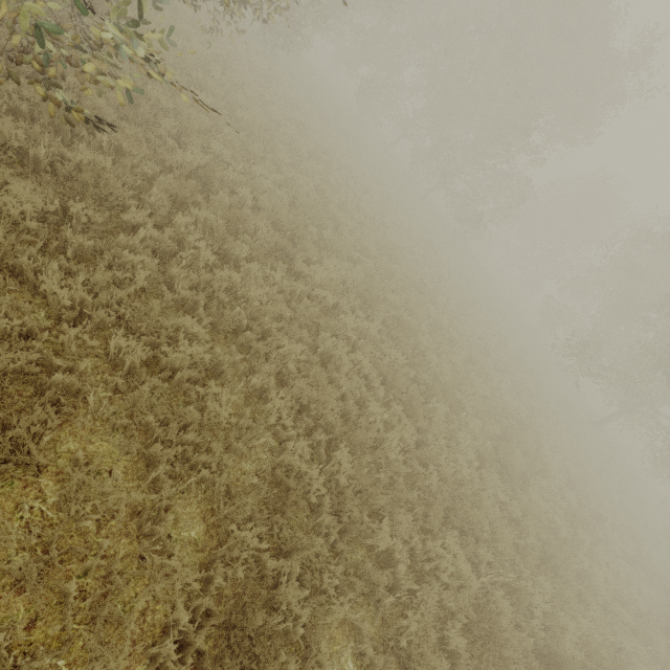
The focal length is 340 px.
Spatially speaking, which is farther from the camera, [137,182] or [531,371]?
[531,371]

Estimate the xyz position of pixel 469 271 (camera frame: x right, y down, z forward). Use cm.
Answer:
(937, -441, 2333)

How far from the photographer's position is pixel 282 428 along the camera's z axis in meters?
4.89

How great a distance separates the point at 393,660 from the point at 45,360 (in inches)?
215

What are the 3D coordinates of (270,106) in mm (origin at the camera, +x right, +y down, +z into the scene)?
(-2455, -8722, 12773)

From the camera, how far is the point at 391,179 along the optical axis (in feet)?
74.9

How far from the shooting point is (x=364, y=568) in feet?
14.7

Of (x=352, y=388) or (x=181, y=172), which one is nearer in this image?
(x=352, y=388)

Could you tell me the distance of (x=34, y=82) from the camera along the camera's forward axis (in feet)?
13.4

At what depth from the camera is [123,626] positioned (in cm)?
276

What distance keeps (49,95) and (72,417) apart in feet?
12.6

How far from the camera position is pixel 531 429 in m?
12.4

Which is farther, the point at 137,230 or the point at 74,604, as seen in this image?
the point at 137,230

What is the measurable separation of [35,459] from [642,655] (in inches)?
516

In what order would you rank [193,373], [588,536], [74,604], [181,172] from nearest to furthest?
[74,604]
[193,373]
[181,172]
[588,536]

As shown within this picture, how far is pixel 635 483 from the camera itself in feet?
67.9

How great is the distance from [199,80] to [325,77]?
79.6 ft

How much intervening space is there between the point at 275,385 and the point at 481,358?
9.91 metres

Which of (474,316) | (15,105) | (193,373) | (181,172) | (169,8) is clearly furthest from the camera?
(474,316)

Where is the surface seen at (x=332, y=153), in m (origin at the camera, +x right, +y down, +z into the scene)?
(-0.12, -8.54, 15.75)

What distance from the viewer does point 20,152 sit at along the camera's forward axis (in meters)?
4.75

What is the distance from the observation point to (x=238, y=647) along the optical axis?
3.16 metres
